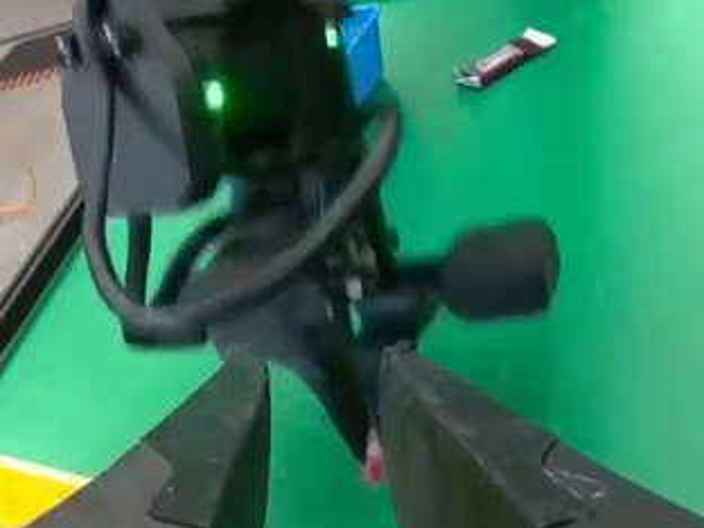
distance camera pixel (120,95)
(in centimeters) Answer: Roughly 22.3 centimeters.
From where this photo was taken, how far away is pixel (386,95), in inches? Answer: Roughly 22.2 inches.
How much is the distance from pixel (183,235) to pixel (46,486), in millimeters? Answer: Roughly 231 millimeters.
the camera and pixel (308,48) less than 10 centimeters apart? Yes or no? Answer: No.
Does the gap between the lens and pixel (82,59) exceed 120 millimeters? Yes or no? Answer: Yes.
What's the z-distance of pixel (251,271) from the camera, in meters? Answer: Roughly 0.252 meters.
